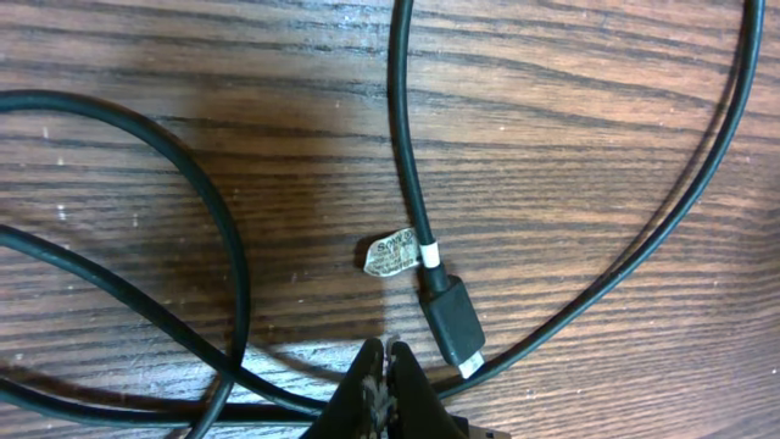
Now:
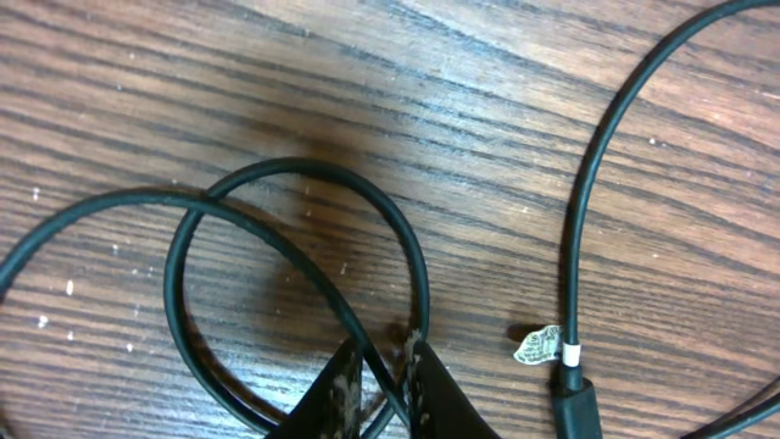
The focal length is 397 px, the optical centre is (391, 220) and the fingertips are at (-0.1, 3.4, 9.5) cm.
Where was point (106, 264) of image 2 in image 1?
out of view
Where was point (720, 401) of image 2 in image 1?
[598, 264]
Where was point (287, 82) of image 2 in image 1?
out of view
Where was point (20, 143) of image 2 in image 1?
out of view
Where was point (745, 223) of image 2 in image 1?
[590, 73]
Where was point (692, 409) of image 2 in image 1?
[573, 278]
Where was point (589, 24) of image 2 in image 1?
out of view
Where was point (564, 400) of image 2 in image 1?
[431, 303]
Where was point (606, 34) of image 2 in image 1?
out of view
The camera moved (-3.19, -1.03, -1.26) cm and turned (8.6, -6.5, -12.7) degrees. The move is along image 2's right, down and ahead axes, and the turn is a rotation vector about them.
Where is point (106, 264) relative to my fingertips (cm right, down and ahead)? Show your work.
Match in image 1: out of view, so can't triangulate
Estimated depth ~ 9.4 cm
Right of the camera = (x - centre x) * depth / focal length = (106 - 391) * 9.4 / 397 = -6.7 cm
Down from the camera = (y - centre y) * depth / focal length = (264 - 220) * 9.4 / 397 = 1.0 cm
Offset = (right, down, depth) - fingertips = (-6.7, 1.0, 9.4) - (-0.1, 3.4, 9.5) = (-6.6, -2.4, -0.1) cm
Between the fingers? no
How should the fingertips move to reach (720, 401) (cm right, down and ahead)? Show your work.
Match in image 1: (598, 264)
Lens distortion: small
Without the rotation = (598, 264) rotated by (-8.6, 6.5, 12.7) degrees = (645, 386)
Disparity in x = 645 - 720 = -75 px
Pixels from centre = 645 - 391 = 254 px
Depth = (focal length * move right - pixels from centre * move ahead) / disparity = (397 * (-3.19) - 254 * (-1.26)) / (-75) = (-1266.43 - (-320.04)) / (-75) = -946.39 / (-75) = 12.6 cm
Right of the camera ~ 10.6 cm
Down from the camera ~ 5.9 cm
Offset = (right, down, depth) - fingertips = (10.6, 5.9, 12.6) - (-0.1, 3.4, 9.5) = (10.7, 2.5, 3.1) cm
Between the fingers? no
